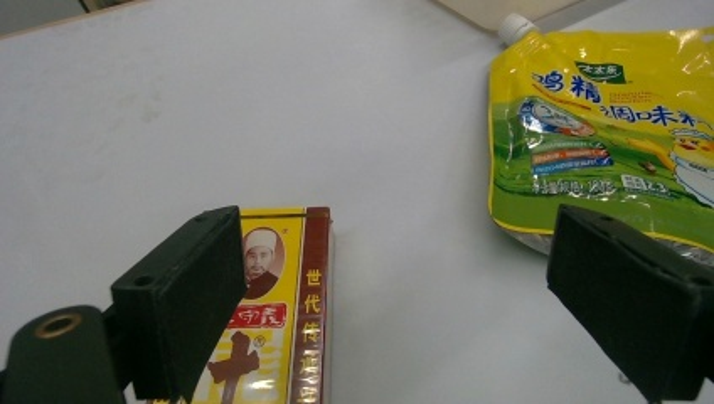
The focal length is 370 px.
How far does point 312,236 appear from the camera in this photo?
0.158m

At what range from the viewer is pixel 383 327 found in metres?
0.157

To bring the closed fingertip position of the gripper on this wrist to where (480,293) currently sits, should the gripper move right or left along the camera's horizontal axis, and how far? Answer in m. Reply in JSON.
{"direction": "right", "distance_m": 0.046}

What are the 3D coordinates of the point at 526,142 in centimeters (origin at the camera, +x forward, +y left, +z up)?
(18.4, -8.5, 3.0)

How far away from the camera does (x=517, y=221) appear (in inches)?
6.21

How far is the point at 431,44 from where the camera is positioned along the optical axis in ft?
0.940

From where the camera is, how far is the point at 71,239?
191 millimetres

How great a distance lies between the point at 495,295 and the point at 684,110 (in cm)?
17.2

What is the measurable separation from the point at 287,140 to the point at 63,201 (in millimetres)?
131

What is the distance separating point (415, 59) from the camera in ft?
0.902

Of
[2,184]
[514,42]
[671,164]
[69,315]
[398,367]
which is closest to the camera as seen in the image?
[69,315]

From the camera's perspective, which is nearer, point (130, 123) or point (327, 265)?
point (327, 265)

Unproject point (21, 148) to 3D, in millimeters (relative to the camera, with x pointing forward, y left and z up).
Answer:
(234, 217, 34)

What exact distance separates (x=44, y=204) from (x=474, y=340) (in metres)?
0.239

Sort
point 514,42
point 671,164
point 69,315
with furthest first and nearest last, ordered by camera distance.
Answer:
point 514,42 > point 671,164 > point 69,315

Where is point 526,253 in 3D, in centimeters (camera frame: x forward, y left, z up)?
(17.5, -8.1, -2.4)

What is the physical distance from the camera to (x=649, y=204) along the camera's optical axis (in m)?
0.148

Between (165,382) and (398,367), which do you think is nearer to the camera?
(165,382)

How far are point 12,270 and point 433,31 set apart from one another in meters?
0.315

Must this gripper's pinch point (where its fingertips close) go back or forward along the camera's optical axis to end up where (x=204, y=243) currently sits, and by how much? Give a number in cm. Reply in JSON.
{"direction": "back", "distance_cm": 3.6}

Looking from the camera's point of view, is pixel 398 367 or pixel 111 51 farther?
pixel 111 51

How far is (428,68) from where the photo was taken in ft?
0.881

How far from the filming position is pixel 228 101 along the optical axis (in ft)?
0.834

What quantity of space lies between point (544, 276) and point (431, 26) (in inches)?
8.99

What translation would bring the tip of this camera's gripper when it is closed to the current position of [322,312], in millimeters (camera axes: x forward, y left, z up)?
(24, 23, -34)

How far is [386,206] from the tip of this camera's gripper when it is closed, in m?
0.081
